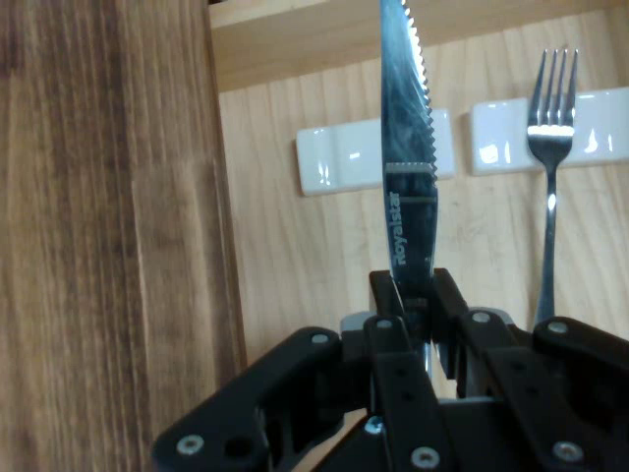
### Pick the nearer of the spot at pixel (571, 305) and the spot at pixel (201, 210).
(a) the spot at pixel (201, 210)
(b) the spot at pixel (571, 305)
a

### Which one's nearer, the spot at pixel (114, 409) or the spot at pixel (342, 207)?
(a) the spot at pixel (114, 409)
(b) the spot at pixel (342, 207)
a

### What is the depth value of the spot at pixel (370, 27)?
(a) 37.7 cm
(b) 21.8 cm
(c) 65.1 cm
a

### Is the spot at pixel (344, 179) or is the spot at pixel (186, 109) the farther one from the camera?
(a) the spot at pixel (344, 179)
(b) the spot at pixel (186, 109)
a

